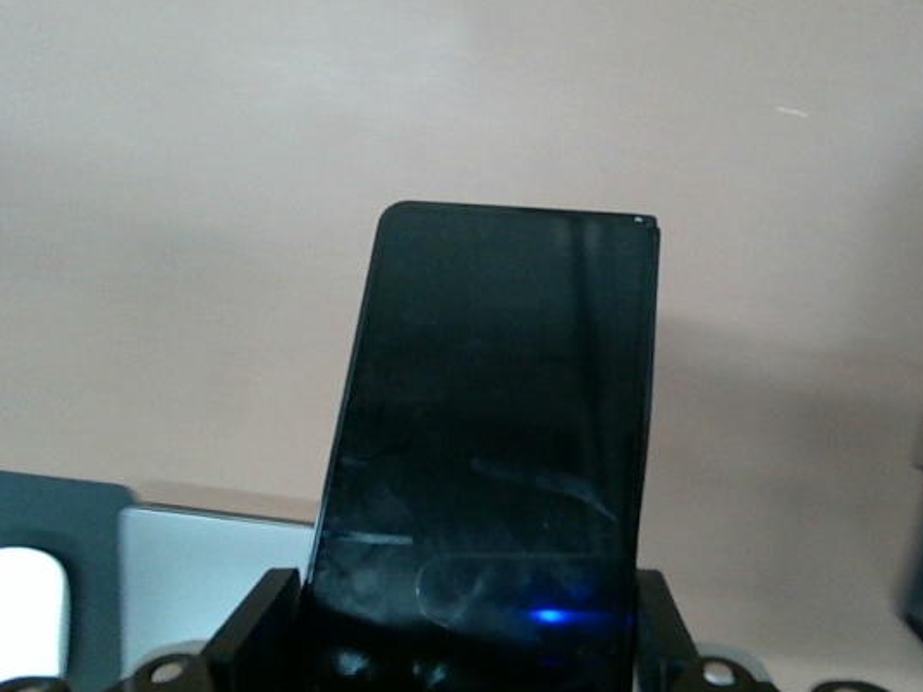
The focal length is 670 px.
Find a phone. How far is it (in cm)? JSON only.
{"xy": [468, 610], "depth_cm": 13.3}
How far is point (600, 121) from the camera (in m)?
0.383
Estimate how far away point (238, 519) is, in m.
0.431
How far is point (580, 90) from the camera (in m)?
0.380
